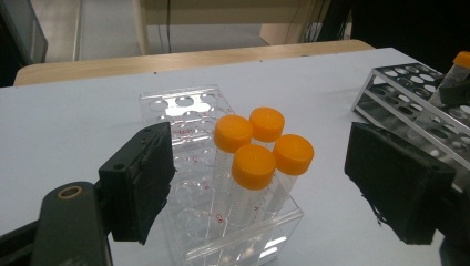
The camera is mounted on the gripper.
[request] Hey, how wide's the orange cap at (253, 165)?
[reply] 2 cm
